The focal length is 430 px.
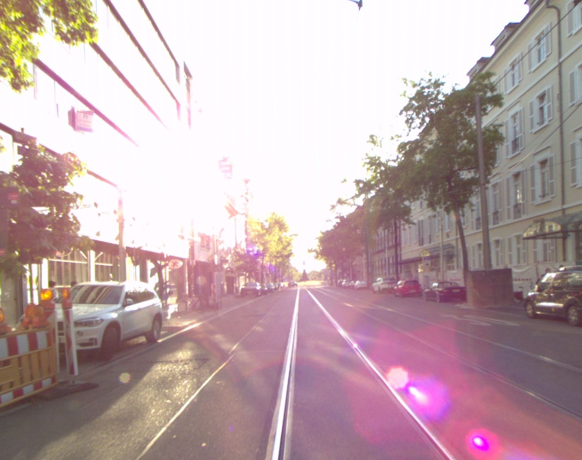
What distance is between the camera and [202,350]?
10612 mm

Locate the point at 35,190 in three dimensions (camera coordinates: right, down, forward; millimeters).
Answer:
(-4346, -611, 7431)

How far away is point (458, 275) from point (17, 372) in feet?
111

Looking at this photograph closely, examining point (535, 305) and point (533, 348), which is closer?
point (533, 348)

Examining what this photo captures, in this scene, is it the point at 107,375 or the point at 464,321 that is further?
the point at 464,321

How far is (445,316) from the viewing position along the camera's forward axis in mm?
16923

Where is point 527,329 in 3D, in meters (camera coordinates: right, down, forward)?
(7.02, 3.00, 12.26)

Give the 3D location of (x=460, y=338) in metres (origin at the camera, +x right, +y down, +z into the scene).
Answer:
(4.46, 2.87, 10.81)

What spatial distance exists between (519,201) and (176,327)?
22.5 meters

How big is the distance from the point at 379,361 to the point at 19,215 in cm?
659

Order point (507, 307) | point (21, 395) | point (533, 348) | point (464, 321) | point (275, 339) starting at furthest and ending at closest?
point (507, 307) > point (464, 321) > point (275, 339) > point (533, 348) > point (21, 395)

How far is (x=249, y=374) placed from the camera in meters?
7.42

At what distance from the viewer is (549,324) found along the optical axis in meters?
13.6

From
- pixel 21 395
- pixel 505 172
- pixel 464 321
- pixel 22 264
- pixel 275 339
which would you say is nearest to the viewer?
pixel 21 395

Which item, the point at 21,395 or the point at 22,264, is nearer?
the point at 21,395

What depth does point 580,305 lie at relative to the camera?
12.3 m

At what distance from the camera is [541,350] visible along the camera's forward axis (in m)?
8.72

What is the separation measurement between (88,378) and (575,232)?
22.9m

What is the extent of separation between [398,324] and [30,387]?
11484 millimetres

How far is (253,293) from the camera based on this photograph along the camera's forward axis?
42334 millimetres

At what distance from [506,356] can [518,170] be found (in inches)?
868

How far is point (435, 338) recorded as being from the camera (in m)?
10.9

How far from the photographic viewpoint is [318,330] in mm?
13274
